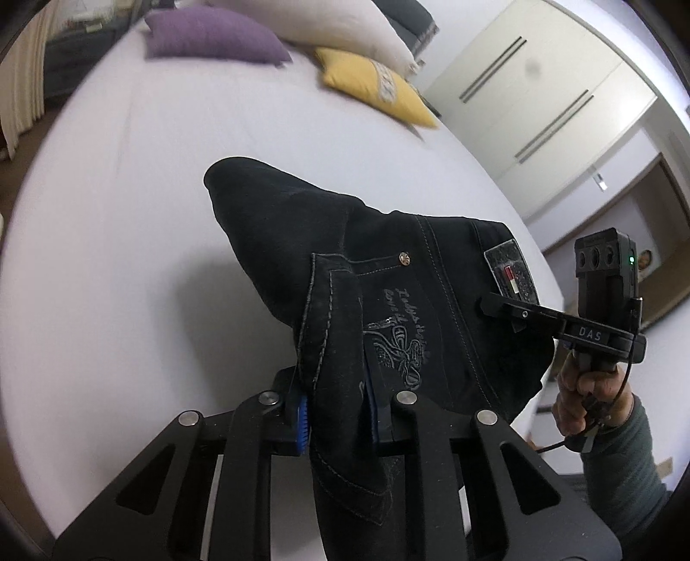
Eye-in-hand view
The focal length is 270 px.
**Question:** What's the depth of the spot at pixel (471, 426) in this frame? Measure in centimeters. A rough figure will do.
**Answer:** Approximately 6 centimeters

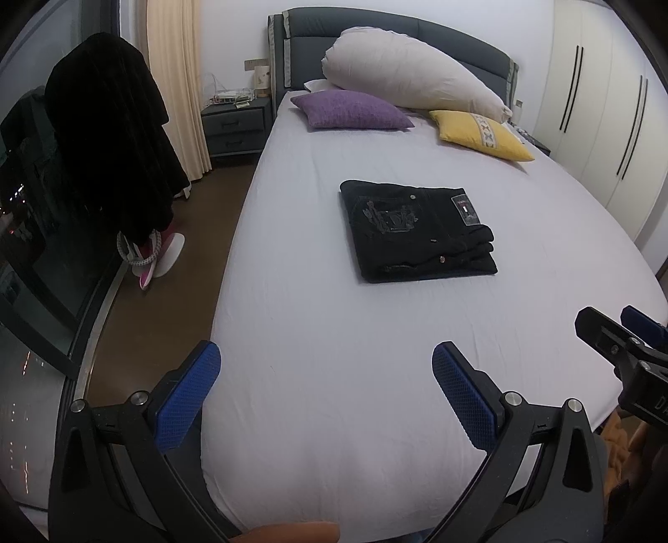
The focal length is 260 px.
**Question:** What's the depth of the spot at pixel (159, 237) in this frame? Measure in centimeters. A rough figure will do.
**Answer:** Approximately 106 centimeters

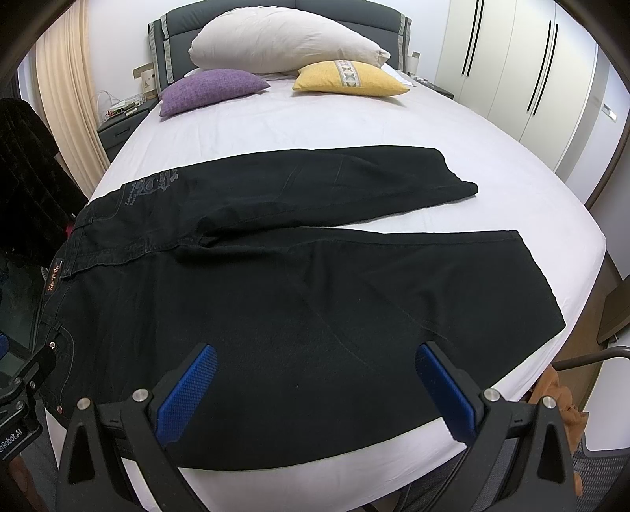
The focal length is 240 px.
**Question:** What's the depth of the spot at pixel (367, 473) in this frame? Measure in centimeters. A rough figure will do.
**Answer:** Approximately 15 centimeters

